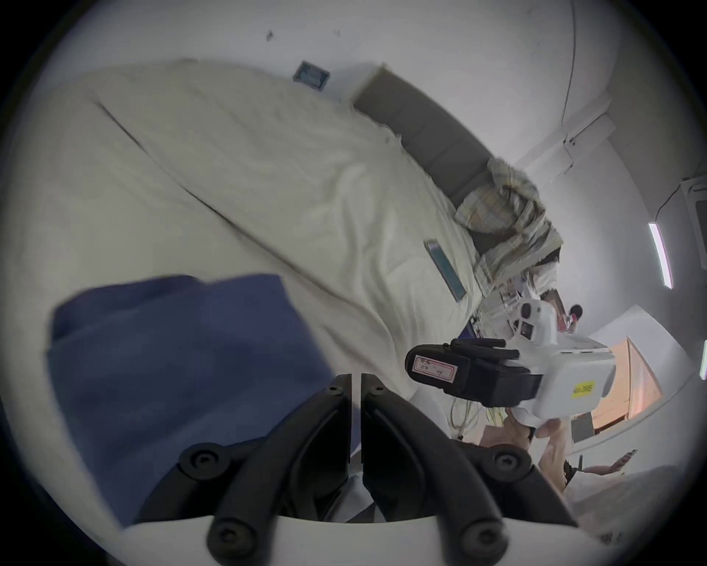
Query: Give the 3D distance separating the spot at (206, 184) and the spot at (404, 151).
Result: It comes to 81.6 cm.
Query: Check whether the spot at (230, 256) lies at a greater depth than the spot at (344, 304). True or false?
Result: False.
Query: Between the spot at (206, 184) and the spot at (375, 159), which is at greater depth?
Result: I'd go with the spot at (375, 159).
Query: Which is at a greater distance from the camera, the spot at (404, 151) or the spot at (486, 241)?
Result: Looks like the spot at (404, 151).
